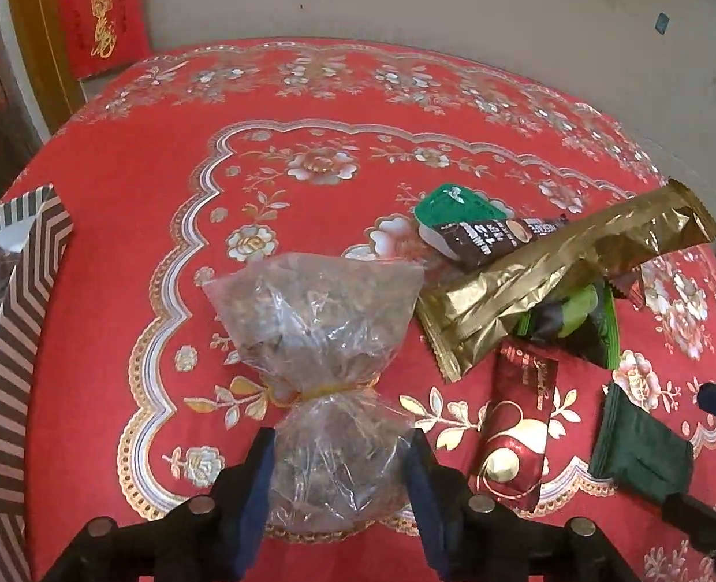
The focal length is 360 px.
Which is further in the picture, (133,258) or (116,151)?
(116,151)

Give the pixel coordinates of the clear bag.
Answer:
(314, 352)

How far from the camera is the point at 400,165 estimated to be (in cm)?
24.0

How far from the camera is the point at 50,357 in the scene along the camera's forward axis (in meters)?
0.127

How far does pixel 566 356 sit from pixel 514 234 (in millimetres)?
72

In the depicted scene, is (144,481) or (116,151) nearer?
(144,481)

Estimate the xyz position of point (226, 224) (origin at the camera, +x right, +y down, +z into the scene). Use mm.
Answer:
(-73, -39, 187)

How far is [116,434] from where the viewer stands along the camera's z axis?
11.4 cm

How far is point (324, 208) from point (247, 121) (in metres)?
0.129

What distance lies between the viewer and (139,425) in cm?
11.9

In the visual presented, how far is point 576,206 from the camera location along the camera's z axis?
25.9cm

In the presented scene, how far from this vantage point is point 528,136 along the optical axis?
0.321 metres

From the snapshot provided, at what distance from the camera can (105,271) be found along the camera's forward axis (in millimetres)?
161

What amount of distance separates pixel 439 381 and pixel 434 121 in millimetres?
247

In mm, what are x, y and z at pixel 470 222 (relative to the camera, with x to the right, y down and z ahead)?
(55, -35, 168)

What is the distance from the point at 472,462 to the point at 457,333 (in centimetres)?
5.7

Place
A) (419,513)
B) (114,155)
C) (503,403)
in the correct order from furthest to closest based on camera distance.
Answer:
(114,155)
(503,403)
(419,513)

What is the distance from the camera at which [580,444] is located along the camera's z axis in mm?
140
